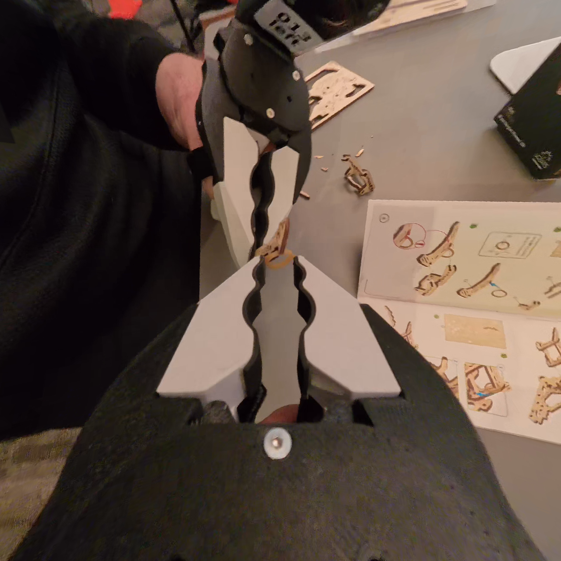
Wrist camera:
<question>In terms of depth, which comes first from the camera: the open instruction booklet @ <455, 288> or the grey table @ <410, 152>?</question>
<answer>The closer one is the open instruction booklet.</answer>
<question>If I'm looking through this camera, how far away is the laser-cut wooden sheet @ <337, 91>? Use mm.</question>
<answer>Roughly 333 mm from the viewpoint.</answer>
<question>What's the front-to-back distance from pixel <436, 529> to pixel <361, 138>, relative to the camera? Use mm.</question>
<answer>Just about 257 mm.</answer>
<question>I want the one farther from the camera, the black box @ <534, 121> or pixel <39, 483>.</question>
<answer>I think pixel <39, 483>.</answer>
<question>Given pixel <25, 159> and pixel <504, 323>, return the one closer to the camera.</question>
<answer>Should be pixel <25, 159>.</answer>
